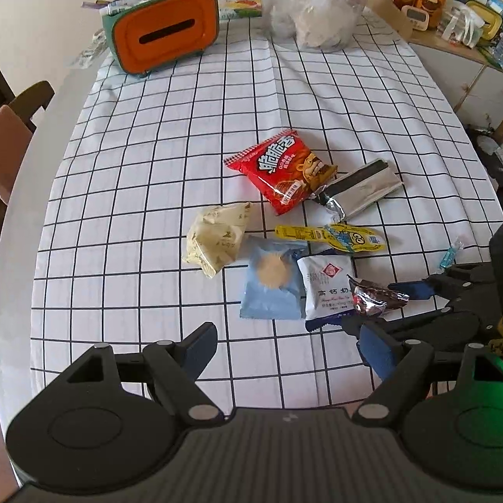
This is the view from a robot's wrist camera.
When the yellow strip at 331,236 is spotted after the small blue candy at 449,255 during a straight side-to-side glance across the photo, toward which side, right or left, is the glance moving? Left.
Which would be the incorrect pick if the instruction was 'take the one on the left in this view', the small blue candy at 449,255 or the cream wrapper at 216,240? The small blue candy.
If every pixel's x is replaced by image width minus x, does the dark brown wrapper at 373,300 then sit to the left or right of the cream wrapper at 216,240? Left.
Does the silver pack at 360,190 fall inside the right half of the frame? Yes.
